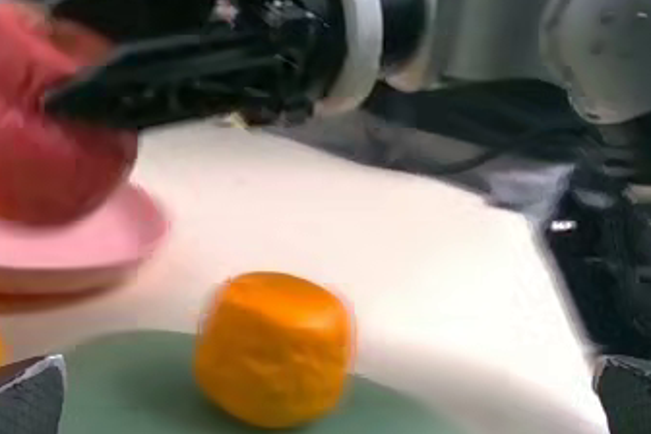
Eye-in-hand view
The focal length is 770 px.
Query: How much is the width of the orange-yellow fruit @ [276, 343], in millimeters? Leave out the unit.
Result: 65
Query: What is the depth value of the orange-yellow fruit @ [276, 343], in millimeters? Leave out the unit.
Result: 307
